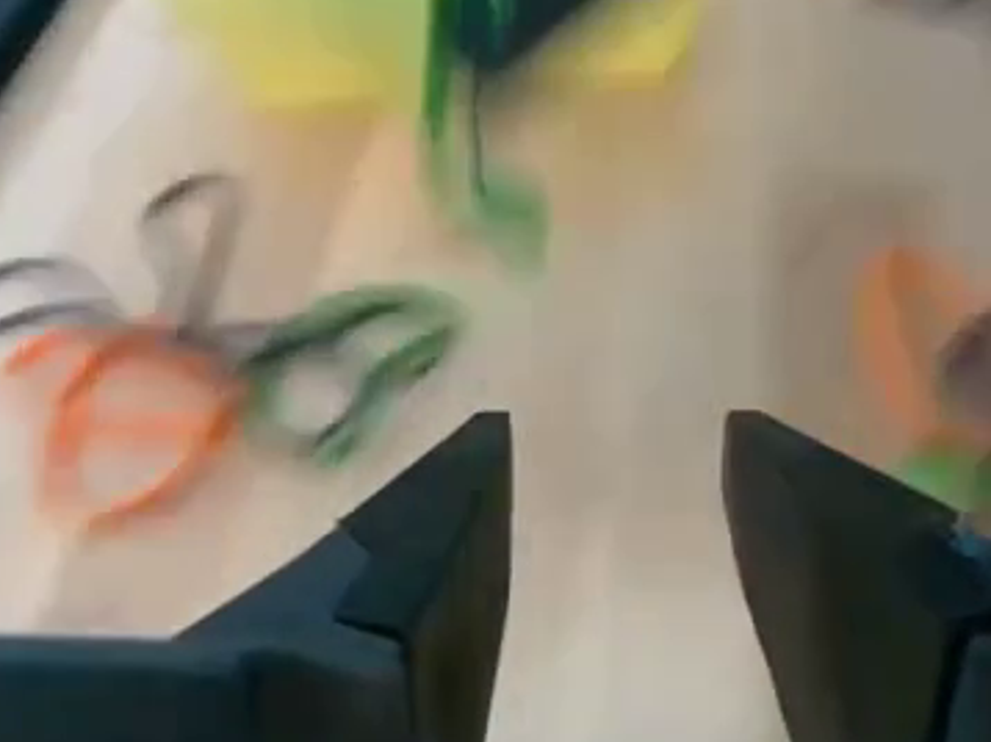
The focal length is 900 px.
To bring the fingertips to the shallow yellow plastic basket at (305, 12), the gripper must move 9 cm to the left, 5 cm up and 22 cm forward.
